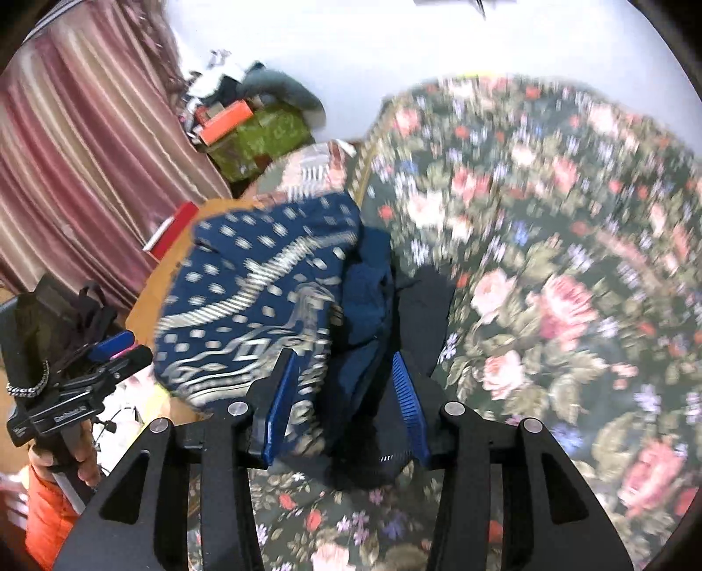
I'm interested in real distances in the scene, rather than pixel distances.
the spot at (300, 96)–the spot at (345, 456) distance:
1.578 m
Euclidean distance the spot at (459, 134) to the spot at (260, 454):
0.460 m
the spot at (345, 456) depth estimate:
0.194 m
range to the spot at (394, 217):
0.348 m
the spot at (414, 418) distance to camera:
0.080 m
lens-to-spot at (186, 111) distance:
1.292 m
